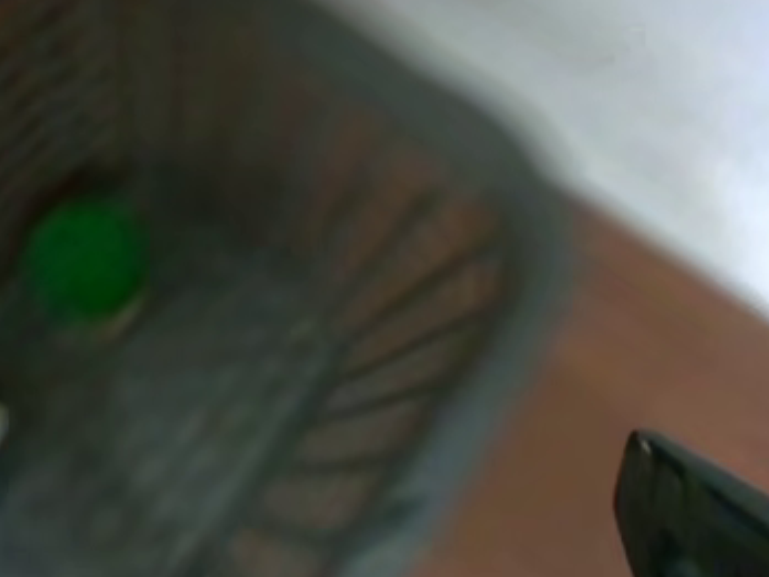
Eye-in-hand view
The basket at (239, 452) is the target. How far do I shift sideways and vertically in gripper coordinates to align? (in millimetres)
37mm left and 274mm down.

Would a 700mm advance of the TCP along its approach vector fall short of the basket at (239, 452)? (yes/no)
No.

